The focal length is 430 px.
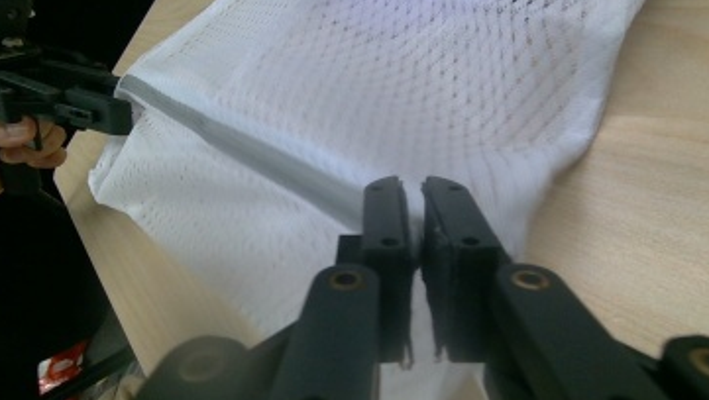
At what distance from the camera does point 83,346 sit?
1.412 metres

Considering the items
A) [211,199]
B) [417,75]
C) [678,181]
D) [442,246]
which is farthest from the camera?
[211,199]

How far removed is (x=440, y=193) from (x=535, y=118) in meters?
0.082

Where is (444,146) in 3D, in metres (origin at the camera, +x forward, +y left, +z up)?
(0.167, -0.036, 0.021)

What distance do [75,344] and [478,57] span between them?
5.279 ft

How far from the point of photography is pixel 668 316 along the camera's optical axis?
0.115 meters

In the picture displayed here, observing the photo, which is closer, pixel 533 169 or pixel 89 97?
pixel 533 169

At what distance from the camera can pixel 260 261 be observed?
0.716ft

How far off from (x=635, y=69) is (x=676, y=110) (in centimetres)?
2.1

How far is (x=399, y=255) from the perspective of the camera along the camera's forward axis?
0.249 ft

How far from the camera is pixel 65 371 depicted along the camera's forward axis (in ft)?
4.803

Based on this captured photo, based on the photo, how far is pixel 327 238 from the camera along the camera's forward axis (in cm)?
19.2

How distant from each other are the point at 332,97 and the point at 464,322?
0.493ft

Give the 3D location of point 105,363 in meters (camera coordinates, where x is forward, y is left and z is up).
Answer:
(1.376, 0.774, -0.510)

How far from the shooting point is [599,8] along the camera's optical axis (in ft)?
0.471

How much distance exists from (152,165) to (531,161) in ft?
0.742

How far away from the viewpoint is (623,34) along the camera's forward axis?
0.137 meters

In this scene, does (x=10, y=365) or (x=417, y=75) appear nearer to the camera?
(x=417, y=75)

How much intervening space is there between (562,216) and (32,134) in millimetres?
306

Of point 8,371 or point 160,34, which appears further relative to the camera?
point 8,371

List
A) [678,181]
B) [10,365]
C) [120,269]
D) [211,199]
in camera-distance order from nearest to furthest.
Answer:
[678,181], [211,199], [120,269], [10,365]

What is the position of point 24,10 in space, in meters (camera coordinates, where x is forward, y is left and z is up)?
(0.267, 0.202, 0.117)

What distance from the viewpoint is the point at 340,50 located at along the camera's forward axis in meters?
0.221
